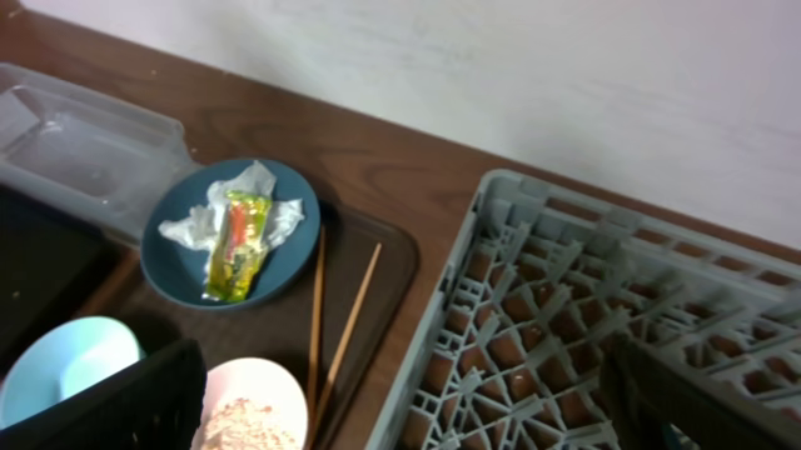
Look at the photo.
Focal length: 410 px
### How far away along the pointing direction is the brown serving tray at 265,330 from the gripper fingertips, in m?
0.285

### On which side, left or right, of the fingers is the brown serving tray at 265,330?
left

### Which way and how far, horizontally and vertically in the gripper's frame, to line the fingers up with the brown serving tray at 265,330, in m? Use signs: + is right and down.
(-0.146, 0.223)

